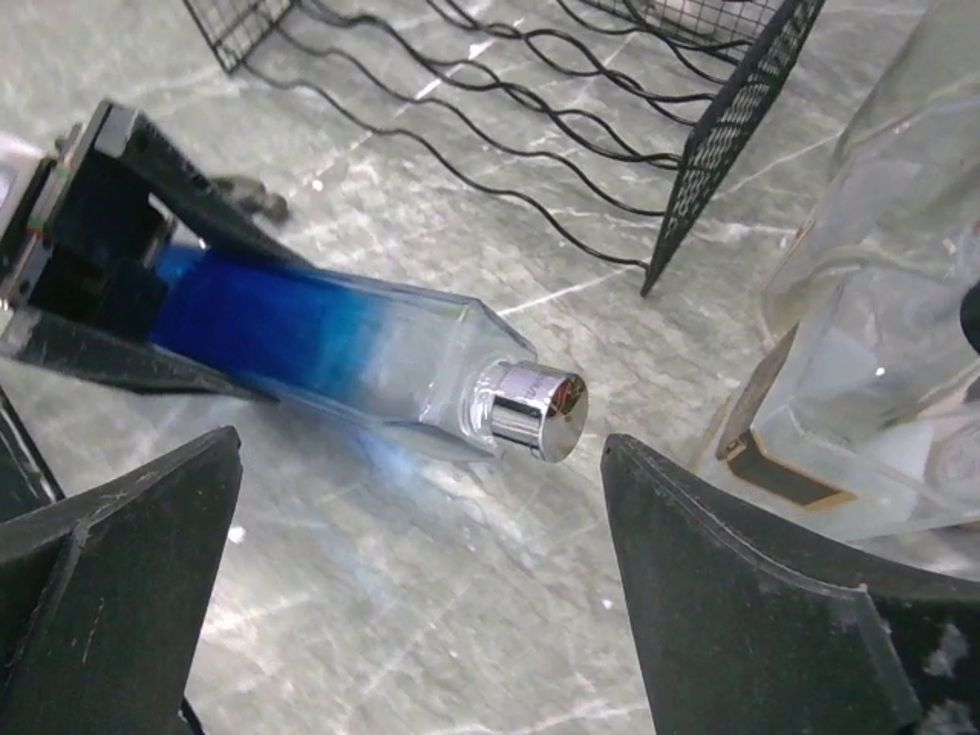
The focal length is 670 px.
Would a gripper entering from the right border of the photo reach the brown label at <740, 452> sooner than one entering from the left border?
Yes
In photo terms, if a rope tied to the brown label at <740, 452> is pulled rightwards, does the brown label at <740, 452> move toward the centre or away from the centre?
Away from the centre
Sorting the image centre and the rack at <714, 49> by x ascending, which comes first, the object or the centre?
The centre
